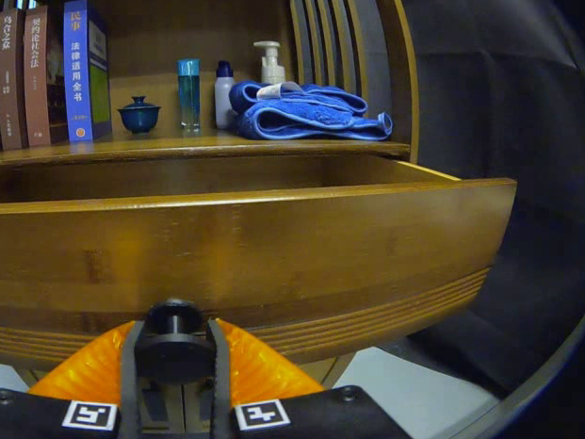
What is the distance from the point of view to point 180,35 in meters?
0.494

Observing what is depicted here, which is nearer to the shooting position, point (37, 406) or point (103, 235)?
point (37, 406)

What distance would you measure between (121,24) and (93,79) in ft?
0.721

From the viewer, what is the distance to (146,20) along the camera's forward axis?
45.3 centimetres

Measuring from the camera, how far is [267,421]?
0.218 ft

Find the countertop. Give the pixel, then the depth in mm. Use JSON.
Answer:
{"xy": [172, 146], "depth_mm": 270}

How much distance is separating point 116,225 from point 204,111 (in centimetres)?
52.7

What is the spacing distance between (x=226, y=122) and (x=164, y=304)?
452 millimetres

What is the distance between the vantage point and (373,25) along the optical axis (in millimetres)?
810

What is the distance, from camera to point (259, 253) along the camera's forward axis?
146mm

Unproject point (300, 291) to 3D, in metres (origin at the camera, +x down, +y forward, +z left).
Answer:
(0.044, 0.163, -0.006)

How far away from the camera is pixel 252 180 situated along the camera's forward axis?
1.132 ft

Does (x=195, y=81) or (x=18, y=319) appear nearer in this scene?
(x=18, y=319)

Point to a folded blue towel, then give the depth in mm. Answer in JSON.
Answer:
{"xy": [305, 113], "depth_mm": 333}

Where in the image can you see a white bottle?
(223,94)

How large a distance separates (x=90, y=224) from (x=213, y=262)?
60mm

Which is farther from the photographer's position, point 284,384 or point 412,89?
point 412,89

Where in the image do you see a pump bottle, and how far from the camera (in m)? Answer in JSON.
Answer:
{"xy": [268, 62], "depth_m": 0.499}

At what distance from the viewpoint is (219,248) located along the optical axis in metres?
0.138

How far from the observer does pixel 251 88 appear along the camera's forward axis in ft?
1.130

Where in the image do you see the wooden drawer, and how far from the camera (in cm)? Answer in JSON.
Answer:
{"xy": [172, 245], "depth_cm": 12.9}

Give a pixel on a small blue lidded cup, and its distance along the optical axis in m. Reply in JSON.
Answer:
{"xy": [138, 116], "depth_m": 0.432}

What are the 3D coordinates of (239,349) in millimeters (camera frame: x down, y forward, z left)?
(62, 118, 18)
